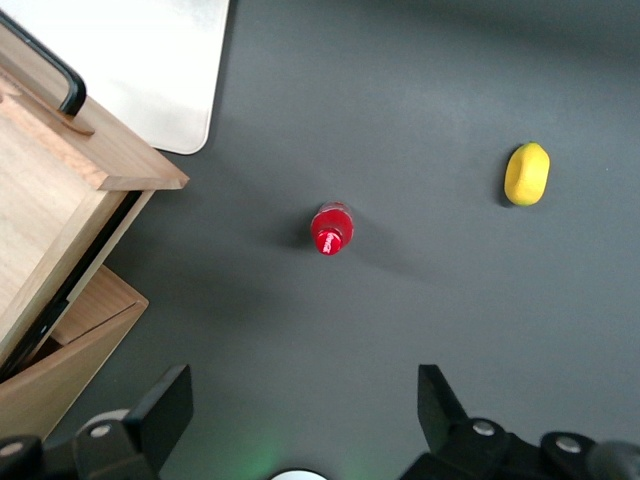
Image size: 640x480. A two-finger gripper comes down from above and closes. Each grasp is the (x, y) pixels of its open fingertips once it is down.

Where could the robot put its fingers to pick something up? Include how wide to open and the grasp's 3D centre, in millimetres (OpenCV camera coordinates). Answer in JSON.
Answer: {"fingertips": [[499, 165], [549, 182]], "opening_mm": 75, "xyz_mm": [279, -93, 536]}

